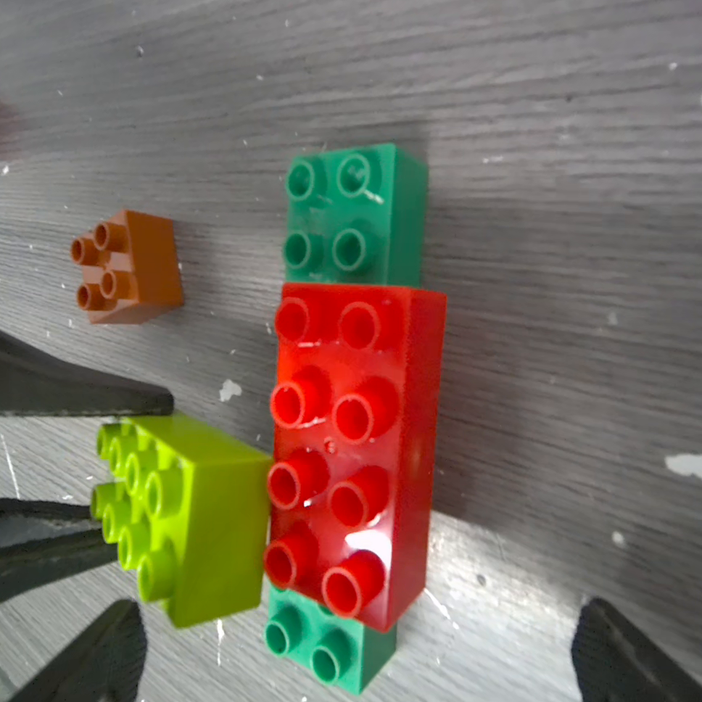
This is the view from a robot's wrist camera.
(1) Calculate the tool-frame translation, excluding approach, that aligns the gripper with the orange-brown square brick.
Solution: 3 inches to the left; 1 inch up
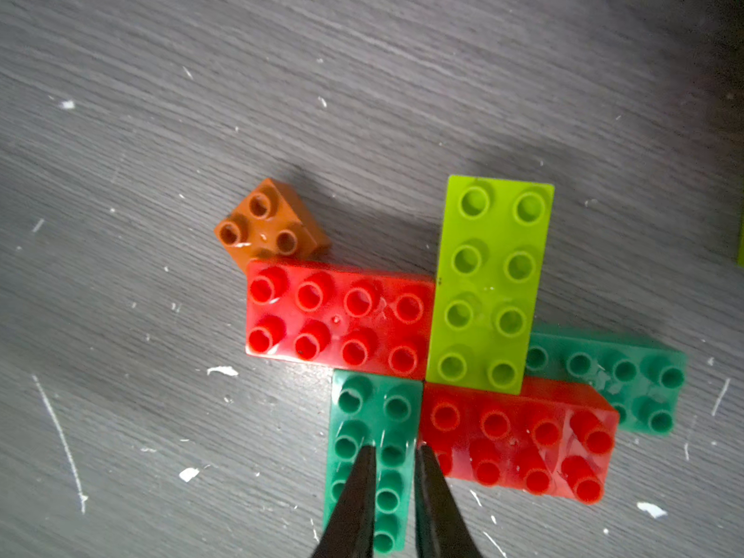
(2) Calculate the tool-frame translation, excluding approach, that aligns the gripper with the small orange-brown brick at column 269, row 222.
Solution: 2 inches to the left; 2 inches up
